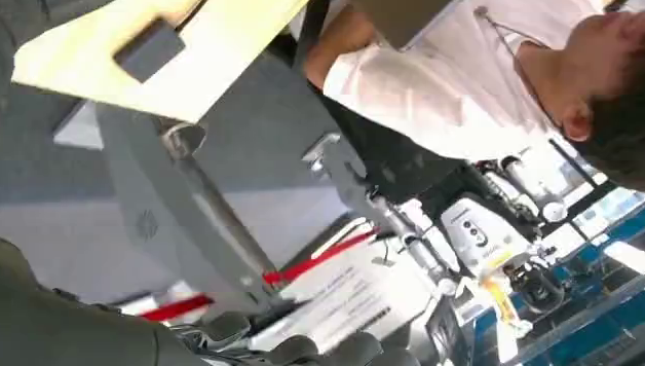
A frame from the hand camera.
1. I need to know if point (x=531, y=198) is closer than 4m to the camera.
yes
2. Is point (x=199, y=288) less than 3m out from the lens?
yes
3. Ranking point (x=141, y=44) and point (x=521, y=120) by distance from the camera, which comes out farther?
point (x=521, y=120)
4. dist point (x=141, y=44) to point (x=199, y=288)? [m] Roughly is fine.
approx. 1.1m
